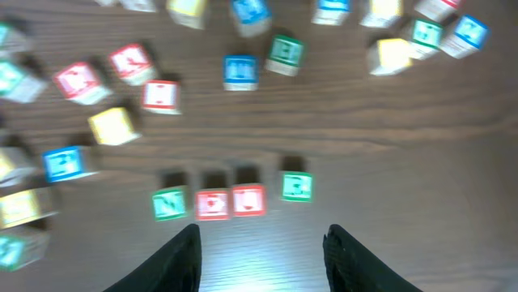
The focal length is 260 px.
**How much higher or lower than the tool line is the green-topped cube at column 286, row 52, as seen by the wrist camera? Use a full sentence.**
Seen from the wrist camera, the green-topped cube at column 286, row 52 sits off the gripper axis vertically, at 0.038m up.

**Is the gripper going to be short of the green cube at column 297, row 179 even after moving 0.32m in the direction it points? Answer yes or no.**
No.

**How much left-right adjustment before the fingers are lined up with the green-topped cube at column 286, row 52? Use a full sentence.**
The lateral move that lines the hand up with the green-topped cube at column 286, row 52 is 0.028m right.

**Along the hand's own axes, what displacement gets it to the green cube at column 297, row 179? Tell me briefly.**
Move 0.039m right, 0.081m down and 0.163m forward.

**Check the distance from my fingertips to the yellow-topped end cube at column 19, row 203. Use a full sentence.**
The separation between the fingertips and the yellow-topped end cube at column 19, row 203 measures 0.286m.

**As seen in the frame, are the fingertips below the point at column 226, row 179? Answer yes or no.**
Yes.

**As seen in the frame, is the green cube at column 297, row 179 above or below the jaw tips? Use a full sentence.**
The green cube at column 297, row 179 appears above the jaw tips in the frame.

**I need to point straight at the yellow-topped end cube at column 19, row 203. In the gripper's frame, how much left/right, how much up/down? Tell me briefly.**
Move 0.236m left and 0.091m down.

